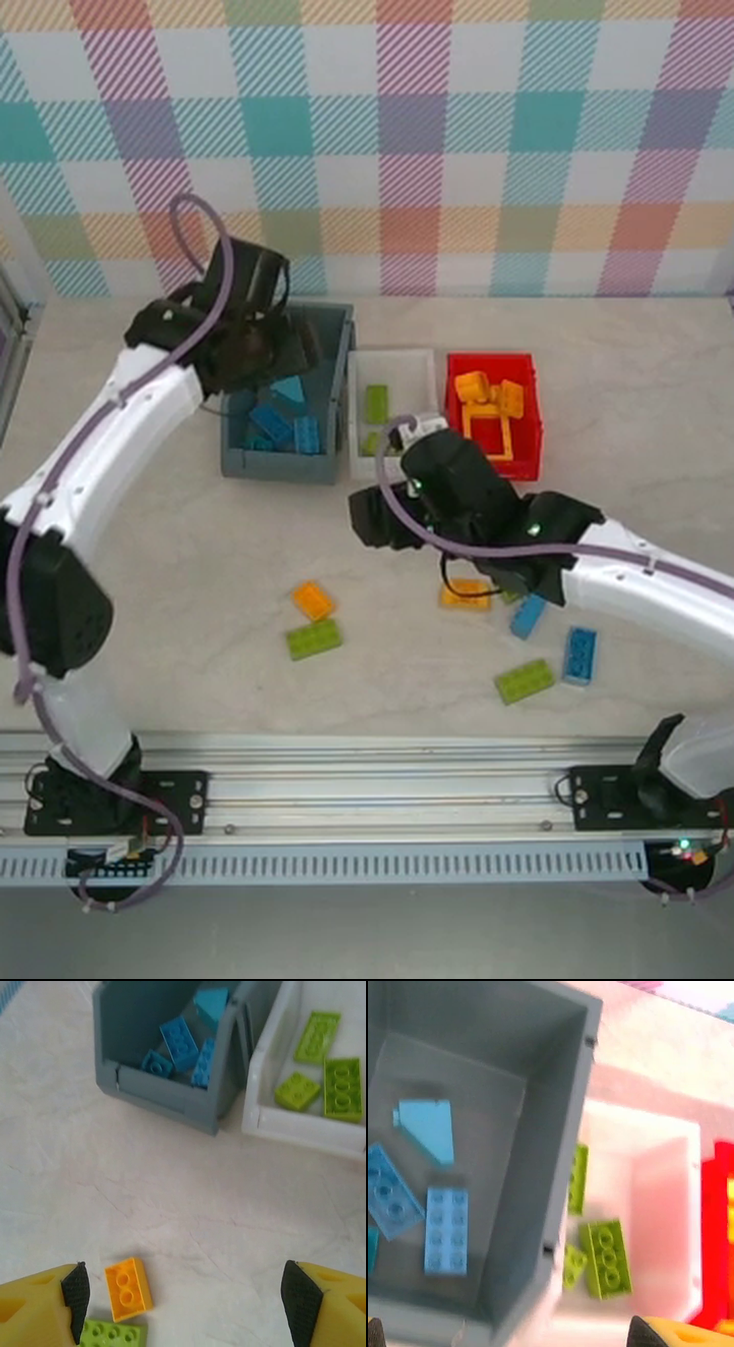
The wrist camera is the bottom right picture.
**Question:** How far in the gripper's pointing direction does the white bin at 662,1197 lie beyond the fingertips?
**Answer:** Around 22.5 cm forward.

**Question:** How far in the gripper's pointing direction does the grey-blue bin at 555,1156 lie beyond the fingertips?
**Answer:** Around 15.7 cm forward.

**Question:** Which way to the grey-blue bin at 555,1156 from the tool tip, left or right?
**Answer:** Confirmed: right.

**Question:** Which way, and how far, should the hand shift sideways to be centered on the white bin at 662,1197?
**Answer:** Roughly 13.1 cm right for the white bin at 662,1197.

